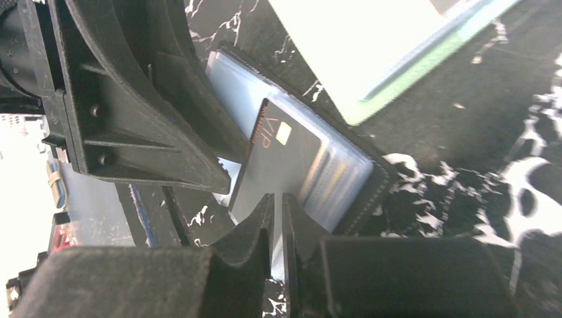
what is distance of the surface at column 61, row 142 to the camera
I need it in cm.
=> 15.4 centimetres.
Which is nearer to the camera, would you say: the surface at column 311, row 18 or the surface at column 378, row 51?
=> The surface at column 378, row 51.
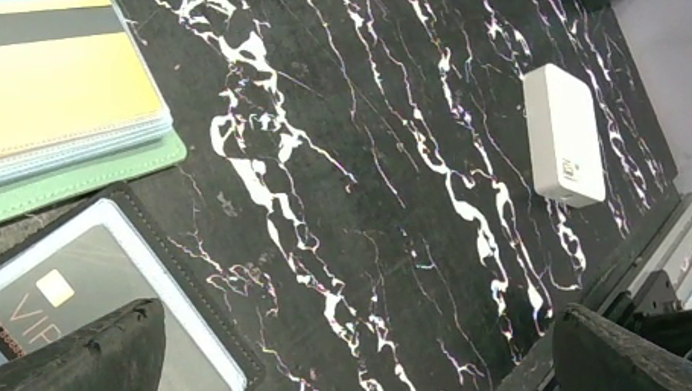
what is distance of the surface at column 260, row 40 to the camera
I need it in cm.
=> 35.0 centimetres.
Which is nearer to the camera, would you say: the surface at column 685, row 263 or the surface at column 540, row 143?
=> The surface at column 540, row 143.
